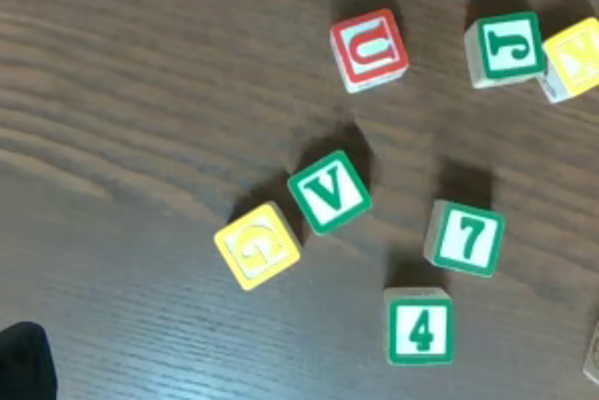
Find the depth of the yellow block at pixel <258, 242>. Answer in cm.
Answer:
roughly 30.0 cm
Any idea how wide the yellow block at pixel <258, 242> is (cm)?
Answer:
roughly 3.2 cm
